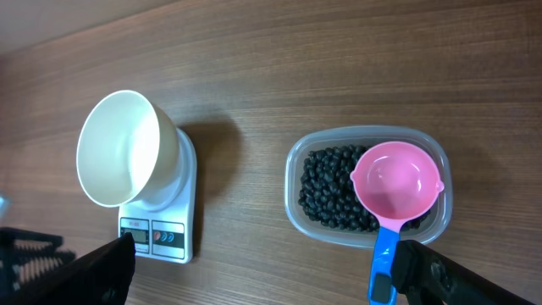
The approach-axis offset between the TCP and the scoop @ (394, 176) is 172 mm.
The left/right displacement of the white scale @ (157, 217) relative to the tool tip is 180 mm left.
The side of the gripper that the scoop @ (394, 176) is on is the right.
